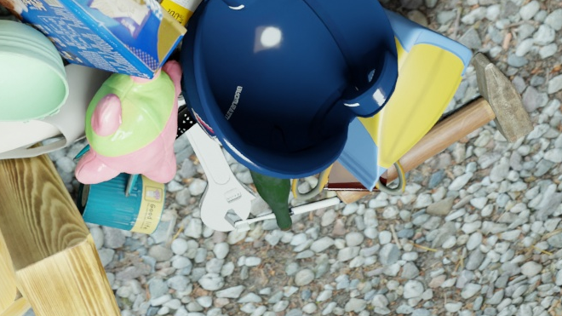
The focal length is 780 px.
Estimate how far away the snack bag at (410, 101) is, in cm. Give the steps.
Edge pixels: (427, 28), (369, 190)
Physical span: about 21.9 cm
Span in the image = sqrt((427 - 369)^2 + (190 - 28)^2) = 172 px
Distance from the camera = focal length * physical span / span in the image = 780 * 21.9 / 172 = 99.3 cm
